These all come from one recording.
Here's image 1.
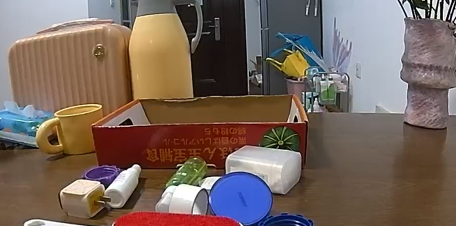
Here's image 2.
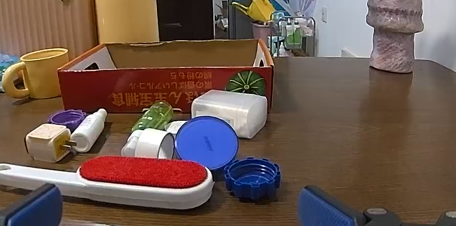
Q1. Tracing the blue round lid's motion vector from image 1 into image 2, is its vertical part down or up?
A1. up

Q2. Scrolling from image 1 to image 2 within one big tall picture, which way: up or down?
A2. down

